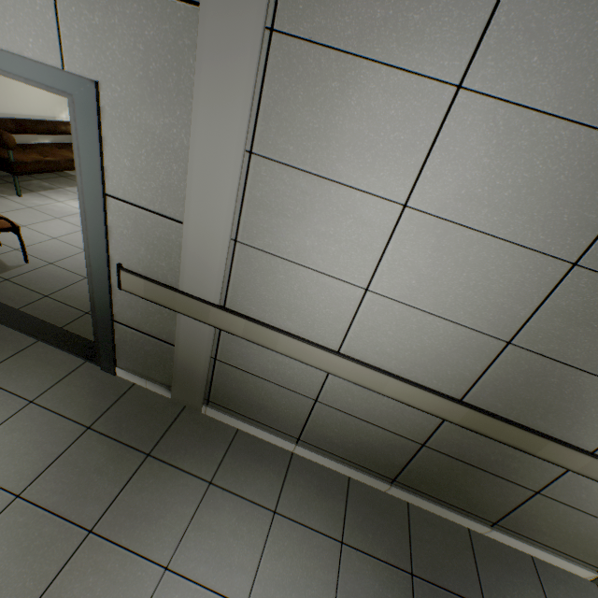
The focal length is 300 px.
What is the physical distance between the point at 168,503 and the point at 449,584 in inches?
77.7

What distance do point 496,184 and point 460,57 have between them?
1.71 feet

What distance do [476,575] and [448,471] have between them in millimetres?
717

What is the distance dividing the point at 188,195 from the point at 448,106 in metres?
1.34

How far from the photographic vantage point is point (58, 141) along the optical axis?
5.99 meters

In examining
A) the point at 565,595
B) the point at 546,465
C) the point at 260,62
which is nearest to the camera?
the point at 260,62

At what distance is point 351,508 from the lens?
2258mm

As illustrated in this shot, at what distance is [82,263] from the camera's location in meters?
3.86

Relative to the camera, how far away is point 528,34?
3.55 ft

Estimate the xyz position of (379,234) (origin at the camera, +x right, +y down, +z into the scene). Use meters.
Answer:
(0.42, -0.33, 1.54)

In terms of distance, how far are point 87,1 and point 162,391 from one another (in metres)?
2.51

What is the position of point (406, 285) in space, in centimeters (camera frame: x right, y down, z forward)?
(59, -7, 162)

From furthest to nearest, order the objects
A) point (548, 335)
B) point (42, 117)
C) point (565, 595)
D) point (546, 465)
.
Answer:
point (42, 117) > point (565, 595) > point (546, 465) > point (548, 335)

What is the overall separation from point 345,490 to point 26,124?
24.1ft

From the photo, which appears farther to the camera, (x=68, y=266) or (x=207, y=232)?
(x=68, y=266)

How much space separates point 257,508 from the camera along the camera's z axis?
6.85 ft

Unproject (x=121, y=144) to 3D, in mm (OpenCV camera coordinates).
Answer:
(-994, -868, 1678)

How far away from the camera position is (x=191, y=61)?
55.2 inches

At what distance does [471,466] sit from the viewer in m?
2.10

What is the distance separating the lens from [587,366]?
5.17ft

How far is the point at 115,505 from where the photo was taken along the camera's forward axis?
1888 mm

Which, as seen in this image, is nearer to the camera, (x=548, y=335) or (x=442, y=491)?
(x=548, y=335)
